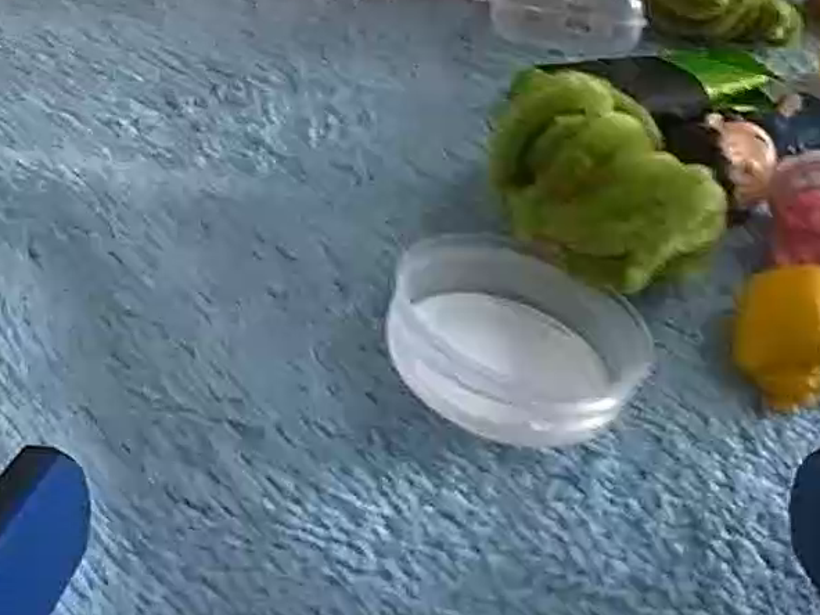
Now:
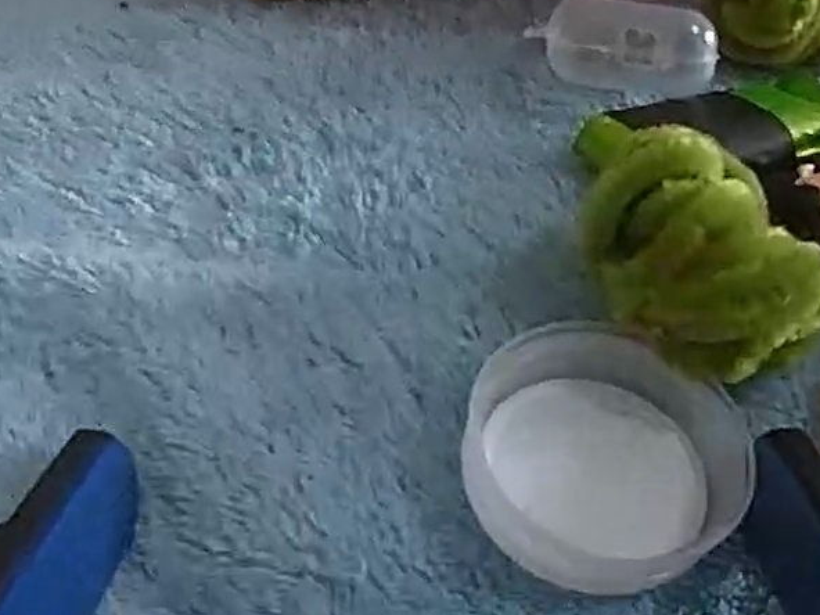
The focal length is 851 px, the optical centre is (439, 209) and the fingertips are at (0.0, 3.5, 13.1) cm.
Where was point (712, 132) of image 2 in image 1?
[620, 81]
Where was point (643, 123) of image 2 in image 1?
[558, 71]
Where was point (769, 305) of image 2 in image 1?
[650, 218]
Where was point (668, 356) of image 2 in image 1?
[571, 271]
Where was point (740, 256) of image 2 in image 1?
[623, 177]
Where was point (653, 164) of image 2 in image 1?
[547, 101]
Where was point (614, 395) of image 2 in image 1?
[517, 301]
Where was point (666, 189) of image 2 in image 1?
[559, 123]
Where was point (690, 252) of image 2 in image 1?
[580, 176]
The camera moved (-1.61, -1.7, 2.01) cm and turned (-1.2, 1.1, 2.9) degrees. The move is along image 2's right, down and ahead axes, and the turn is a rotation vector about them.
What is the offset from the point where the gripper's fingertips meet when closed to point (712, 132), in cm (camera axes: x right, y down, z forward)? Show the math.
Match in image 1: (620, 81)
Lens distortion: small
With the camera's turn undone = (620, 81) rotated by (1.2, -1.1, -2.9) degrees = (596, 55)
Shift in x = 596 - 712 = -116 px
Pixels from centre = 596 - 439 = 157 px
Depth = (focal length · move right - pixels from centre · move ahead) / shift = (851 · (-1.61) - 157 · 2.01) / (-116) = (-1370.11 - 315.57) / (-116) = -1685.68 / (-116) = 14.5 cm
Right of the camera ≈ 4.9 cm
Down from the camera ≈ -1.4 cm
Offset = (right, down, depth) - fingertips = (4.9, -1.4, 14.5) - (0.0, 3.5, 13.1) = (4.9, -4.9, 1.4) cm
Between the fingers? no
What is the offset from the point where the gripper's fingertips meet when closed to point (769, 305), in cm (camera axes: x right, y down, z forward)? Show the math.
Match in image 1: (650, 218)
Lens distortion: too large to triangulate
Depth by eye ≈ 11.3 cm
Right of the camera ≈ 4.6 cm
Down from the camera ≈ 1.4 cm
Offset = (right, down, depth) - fingertips = (4.6, 1.4, 11.3) - (0.0, 3.5, 13.1) = (4.6, -2.1, -1.8) cm
Between the fingers? no
